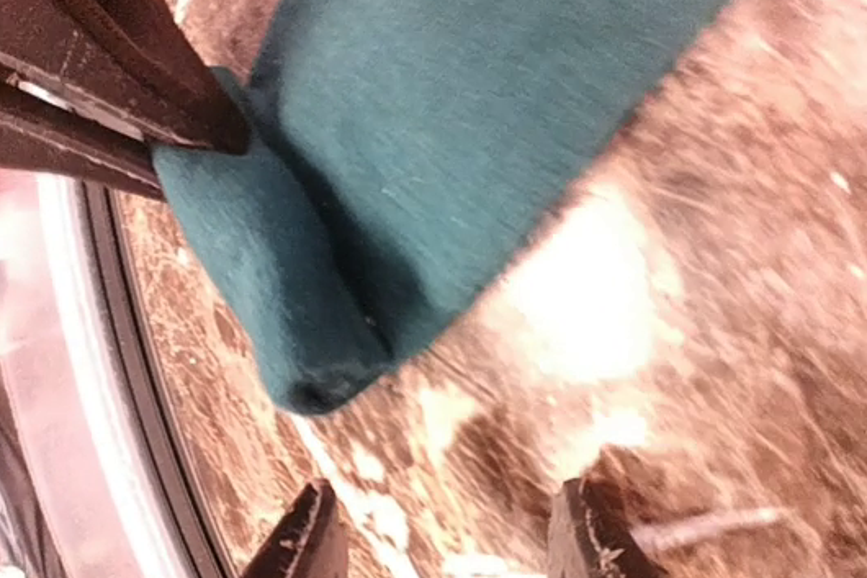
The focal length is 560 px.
Distance the end effector must still advance to come level with the dark teal-green fabric sock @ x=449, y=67?
[A] 31.9cm
[B] 8.9cm
[C] 16.9cm
[D] 4.7cm
D
Find the left/right offset of the dark teal-green fabric sock relative to the tips of the gripper. Answer in centimetres.
0.1cm left
